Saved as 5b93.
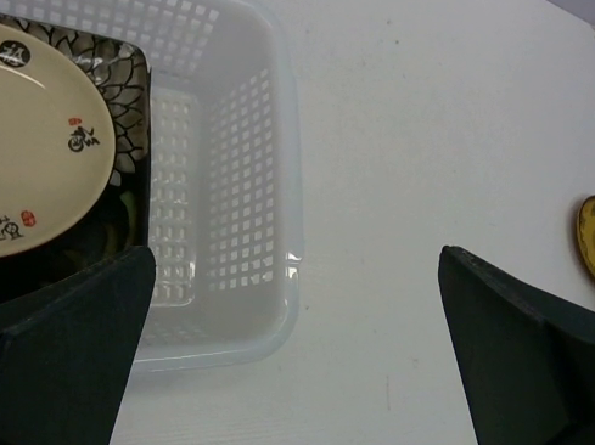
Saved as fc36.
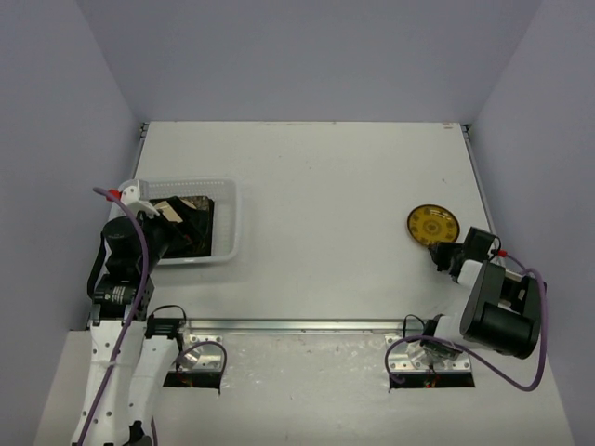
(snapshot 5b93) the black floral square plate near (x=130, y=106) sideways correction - left by 0.119 metres
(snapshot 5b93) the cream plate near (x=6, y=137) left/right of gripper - left
